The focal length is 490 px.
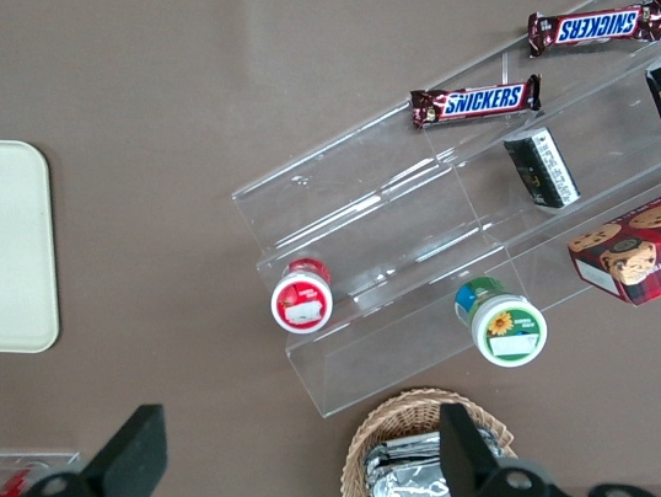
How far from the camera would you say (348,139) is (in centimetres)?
55.1

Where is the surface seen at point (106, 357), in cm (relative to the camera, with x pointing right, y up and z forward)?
(-27.5, -13.3, 60.7)

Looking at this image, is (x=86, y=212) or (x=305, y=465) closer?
(x=86, y=212)

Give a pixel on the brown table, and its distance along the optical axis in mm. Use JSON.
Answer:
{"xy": [183, 62], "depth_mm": 541}

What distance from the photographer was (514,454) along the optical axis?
2.088 ft

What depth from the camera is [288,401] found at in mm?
613

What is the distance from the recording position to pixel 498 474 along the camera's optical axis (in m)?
0.103

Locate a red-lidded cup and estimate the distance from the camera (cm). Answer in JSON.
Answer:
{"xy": [302, 295], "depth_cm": 40.0}

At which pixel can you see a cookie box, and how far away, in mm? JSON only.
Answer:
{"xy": [650, 239], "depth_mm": 363}

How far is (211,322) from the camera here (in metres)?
0.597

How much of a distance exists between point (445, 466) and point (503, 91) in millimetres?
446

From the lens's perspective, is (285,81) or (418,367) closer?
(418,367)

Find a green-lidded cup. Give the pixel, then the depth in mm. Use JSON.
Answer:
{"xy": [500, 321], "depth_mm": 355}

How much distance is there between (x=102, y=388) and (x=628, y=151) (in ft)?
2.246

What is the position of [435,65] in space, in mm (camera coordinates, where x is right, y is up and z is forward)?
(117, 203, 539)

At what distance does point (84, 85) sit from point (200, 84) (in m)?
0.130

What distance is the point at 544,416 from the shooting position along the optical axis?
2.016ft

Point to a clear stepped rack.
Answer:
(477, 208)

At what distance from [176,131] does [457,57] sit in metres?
0.326

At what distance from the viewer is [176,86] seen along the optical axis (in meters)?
0.546

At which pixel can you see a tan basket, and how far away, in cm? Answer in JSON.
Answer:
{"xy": [358, 476], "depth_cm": 59.6}

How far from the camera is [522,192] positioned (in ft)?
1.836
